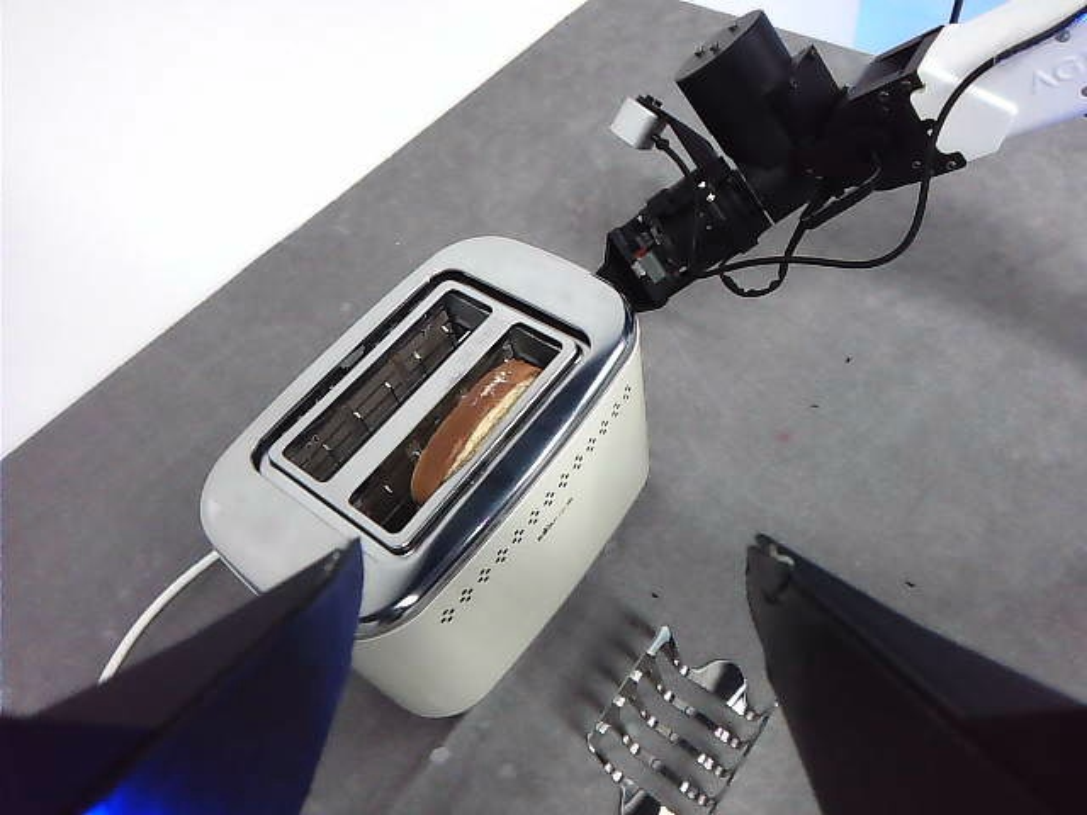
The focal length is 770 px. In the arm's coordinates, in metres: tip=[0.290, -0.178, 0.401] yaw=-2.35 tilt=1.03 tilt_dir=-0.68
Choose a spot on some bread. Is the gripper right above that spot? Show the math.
Bread: pixel (481, 408)
Going straight down, the gripper lands: below the picture
Gap right in the picture: about -0.076 m
Gap up in the picture: about 0.196 m
Picture right, in the arm's axes = (cos(yaw), sin(yaw)) = (cos(-2.35), sin(-2.35)) = (-0.703, -0.711)
Picture up, in the arm's axes = (-sin(yaw), cos(yaw)) = (0.711, -0.703)
Move = gap right * picture right + gap up * picture up = -0.076 * (-0.703, -0.711) + 0.196 * (0.711, -0.703) = (0.193, -0.084) m
Goal = tip + move = (0.290, -0.178) + (0.193, -0.084) = (0.483, -0.262) m
Distance to move = sqrt(0.193^2 + (-0.084)^2) = 0.210 m
Lined up (within 0.02 m)? 0.210 >= 0.02, so no
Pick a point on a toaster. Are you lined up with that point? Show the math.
Toaster: pixel (469, 569)
Going straight down, the gripper lands: below the picture
Gap right in the picture: about -0.083 m
Gap up in the picture: about 0.112 m
Picture right, in the arm's axes = (cos(yaw), sin(yaw)) = (cos(-2.35), sin(-2.35)) = (-0.703, -0.711)
Picture up, in the arm's axes = (-sin(yaw), cos(yaw)) = (0.711, -0.703)
Move = gap right * picture right + gap up * picture up = -0.083 * (-0.703, -0.711) + 0.112 * (0.711, -0.703) = (0.138, -0.020) m
Goal = tip + move = (0.290, -0.178) + (0.138, -0.020) = (0.428, -0.198) m
Distance to move = sqrt(0.138^2 + (-0.020)^2) = 0.139 m
Lined up (within 0.02 m)? 0.139 >= 0.02, so no
